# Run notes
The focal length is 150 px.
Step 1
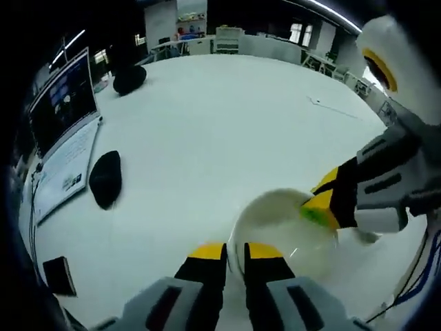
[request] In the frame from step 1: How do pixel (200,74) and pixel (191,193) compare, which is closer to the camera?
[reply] pixel (191,193)
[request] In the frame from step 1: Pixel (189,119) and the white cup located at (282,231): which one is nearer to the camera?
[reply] the white cup located at (282,231)
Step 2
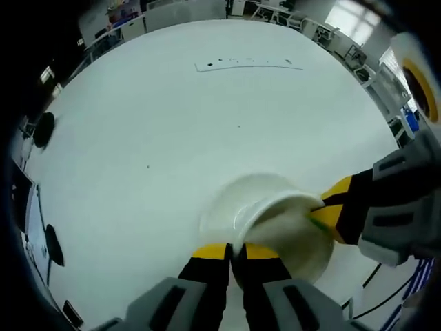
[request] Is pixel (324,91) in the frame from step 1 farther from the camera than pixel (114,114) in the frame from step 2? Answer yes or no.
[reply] yes
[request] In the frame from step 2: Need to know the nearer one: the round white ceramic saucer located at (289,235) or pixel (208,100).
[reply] the round white ceramic saucer located at (289,235)
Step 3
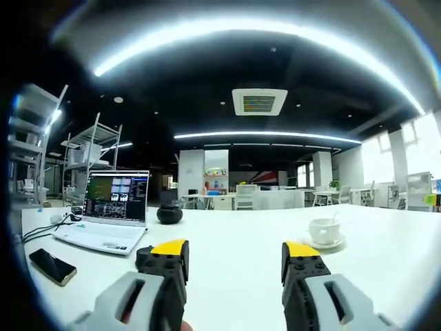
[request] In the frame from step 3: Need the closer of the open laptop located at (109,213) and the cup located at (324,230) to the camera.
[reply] the cup
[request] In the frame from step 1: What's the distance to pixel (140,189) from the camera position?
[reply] about 179 millimetres
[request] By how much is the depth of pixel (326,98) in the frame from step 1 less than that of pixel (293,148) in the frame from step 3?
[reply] 5070 millimetres
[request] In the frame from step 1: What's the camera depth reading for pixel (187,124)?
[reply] about 255 millimetres
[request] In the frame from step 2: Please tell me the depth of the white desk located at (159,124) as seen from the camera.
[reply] about 202 millimetres
